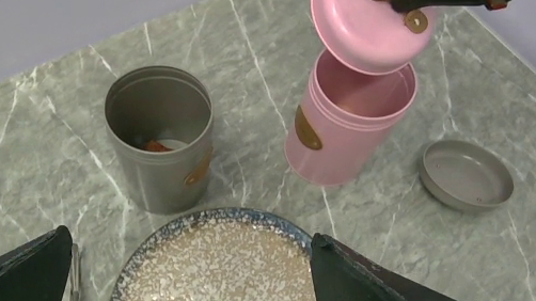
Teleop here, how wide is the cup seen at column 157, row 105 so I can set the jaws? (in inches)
3.8in
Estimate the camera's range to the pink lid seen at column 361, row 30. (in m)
0.327m
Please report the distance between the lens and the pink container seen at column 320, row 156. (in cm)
48.1cm
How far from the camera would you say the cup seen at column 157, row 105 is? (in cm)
47.3cm
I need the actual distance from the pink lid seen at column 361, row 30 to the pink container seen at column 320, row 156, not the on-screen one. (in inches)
7.0in
